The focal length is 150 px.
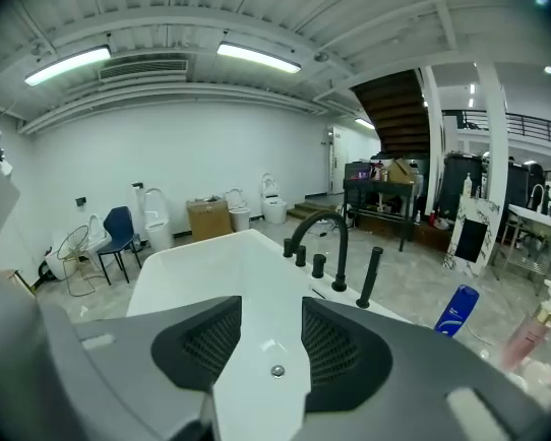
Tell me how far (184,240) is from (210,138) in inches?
76.12

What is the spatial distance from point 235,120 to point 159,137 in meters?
1.463

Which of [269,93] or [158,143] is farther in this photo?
[269,93]

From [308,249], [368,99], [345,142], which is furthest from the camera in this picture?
[345,142]

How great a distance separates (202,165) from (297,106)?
244.2cm

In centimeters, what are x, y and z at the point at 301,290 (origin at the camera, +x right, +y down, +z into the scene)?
(10.8, 28.9, 60.2)

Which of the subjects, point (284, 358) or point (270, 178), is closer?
point (284, 358)

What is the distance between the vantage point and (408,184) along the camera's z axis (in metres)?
1.492

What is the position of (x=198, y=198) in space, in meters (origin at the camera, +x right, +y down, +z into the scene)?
(-1.440, -0.416, 2.711)

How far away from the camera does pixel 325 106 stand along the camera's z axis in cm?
321.4

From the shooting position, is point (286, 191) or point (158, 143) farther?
point (286, 191)

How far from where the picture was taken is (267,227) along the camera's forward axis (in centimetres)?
302.2

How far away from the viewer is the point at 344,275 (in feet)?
1.616

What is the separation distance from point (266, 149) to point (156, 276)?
10.424 ft

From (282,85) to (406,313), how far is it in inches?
159.56

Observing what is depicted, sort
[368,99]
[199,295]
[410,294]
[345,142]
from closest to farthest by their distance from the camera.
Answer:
[199,295]
[410,294]
[368,99]
[345,142]

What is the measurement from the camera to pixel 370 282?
39.2cm

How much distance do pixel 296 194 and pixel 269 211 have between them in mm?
1091

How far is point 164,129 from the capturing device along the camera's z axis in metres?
2.109

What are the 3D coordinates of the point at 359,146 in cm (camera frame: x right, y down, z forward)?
(304.1, -268.7, 492.7)

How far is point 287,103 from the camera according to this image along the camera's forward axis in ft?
9.346

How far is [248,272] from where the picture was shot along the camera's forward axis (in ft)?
3.399

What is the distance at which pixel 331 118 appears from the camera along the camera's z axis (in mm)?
4021
